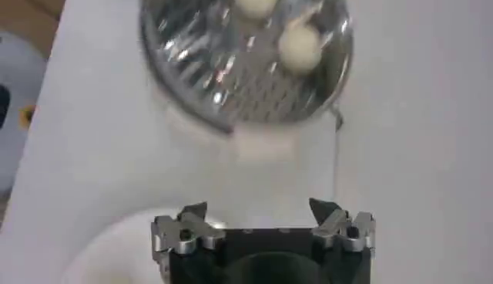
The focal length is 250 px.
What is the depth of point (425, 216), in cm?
66.1
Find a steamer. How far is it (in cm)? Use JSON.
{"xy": [232, 78], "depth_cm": 36.7}
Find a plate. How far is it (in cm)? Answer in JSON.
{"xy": [100, 255], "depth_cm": 38.4}
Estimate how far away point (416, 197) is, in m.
0.657
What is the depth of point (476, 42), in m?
0.817
